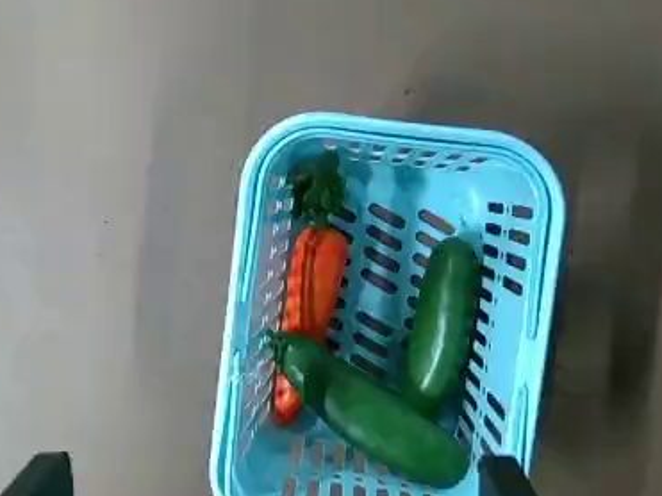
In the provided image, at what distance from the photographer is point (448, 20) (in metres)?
0.560

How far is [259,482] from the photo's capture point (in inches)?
19.11

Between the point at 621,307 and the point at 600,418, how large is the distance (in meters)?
0.095

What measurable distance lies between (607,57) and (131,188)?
1.341 feet

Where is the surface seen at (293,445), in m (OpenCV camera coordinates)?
(-0.030, 0.158, 0.563)

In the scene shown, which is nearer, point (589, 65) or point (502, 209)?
point (502, 209)

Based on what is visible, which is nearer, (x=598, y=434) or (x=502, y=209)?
(x=502, y=209)

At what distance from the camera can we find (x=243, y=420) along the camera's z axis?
473 mm

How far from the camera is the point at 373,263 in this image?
578mm

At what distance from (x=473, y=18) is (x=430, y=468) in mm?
354

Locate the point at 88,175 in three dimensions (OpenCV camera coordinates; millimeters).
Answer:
(-206, -62, 581)

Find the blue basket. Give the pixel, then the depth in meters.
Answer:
(379, 330), 0.583 meters

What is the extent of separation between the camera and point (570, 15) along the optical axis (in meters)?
0.557

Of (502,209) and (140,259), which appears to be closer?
(502,209)

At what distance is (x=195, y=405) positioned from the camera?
0.596 meters

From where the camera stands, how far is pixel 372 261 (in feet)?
1.897

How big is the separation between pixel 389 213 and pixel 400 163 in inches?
2.02

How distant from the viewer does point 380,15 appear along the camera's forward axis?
1.842 feet
